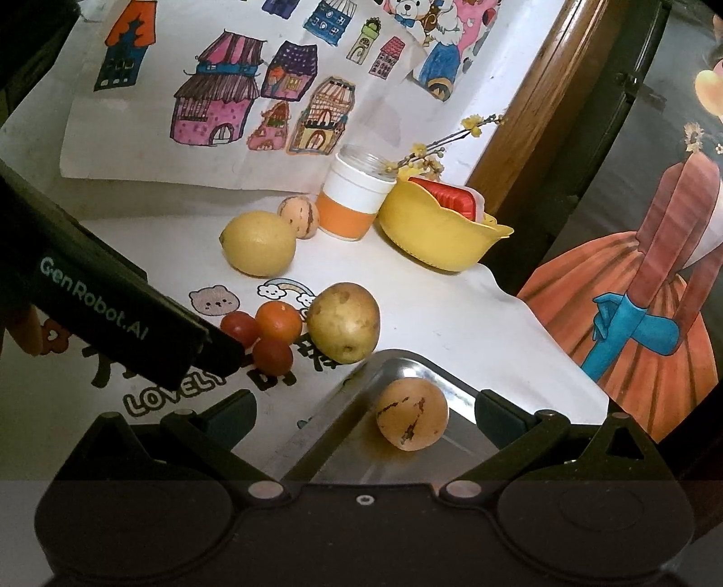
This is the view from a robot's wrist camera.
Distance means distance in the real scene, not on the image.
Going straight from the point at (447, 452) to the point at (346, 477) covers 8 centimeters.
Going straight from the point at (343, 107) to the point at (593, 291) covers 66 centimeters.
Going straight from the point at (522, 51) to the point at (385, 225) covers 44 centimeters.
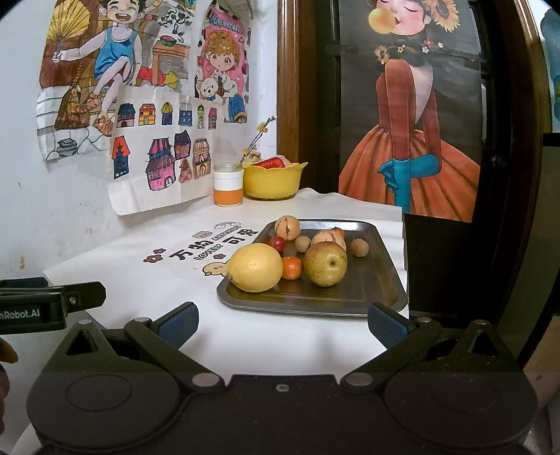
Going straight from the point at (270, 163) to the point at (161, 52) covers 42 centimeters.
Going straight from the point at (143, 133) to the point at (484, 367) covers 57 centimeters.
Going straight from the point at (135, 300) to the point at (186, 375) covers 26 centimeters.
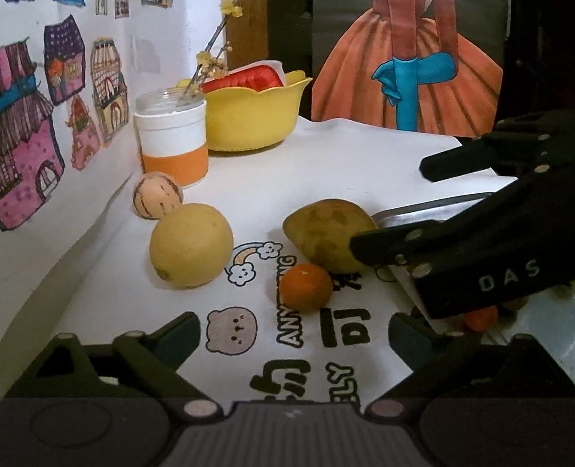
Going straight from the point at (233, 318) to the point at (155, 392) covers 13 centimeters.
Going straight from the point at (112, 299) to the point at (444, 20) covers 93 centimeters.
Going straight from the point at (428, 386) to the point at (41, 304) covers 23 centimeters.
